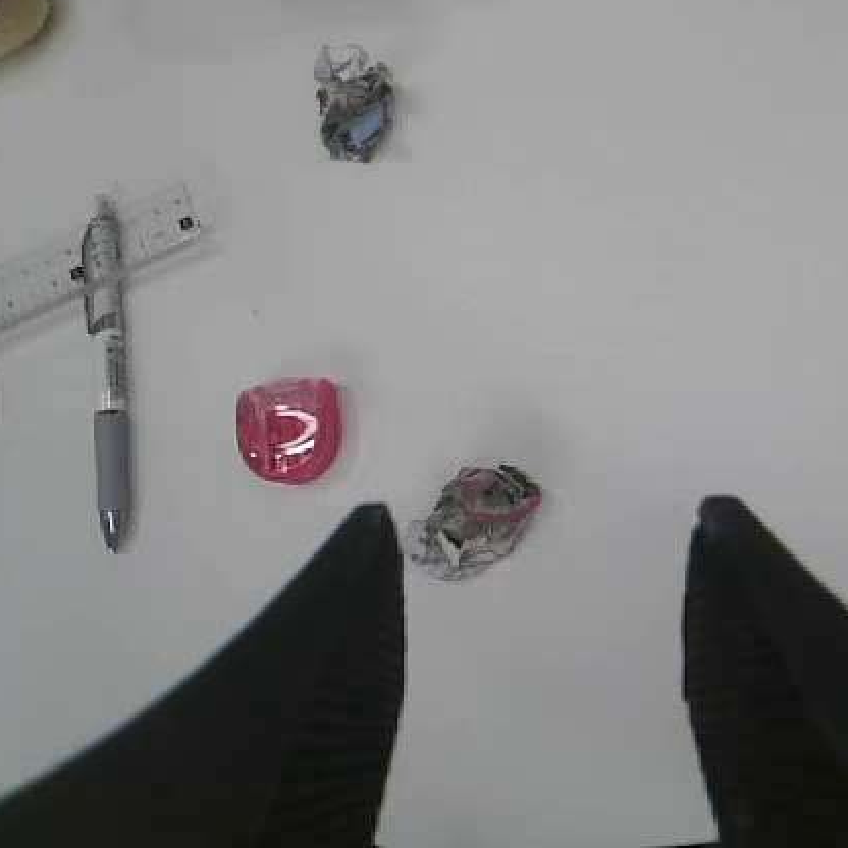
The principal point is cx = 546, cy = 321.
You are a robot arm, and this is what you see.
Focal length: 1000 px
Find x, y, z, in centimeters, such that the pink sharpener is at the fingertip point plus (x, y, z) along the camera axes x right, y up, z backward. -9.7, -1.3, -26.2
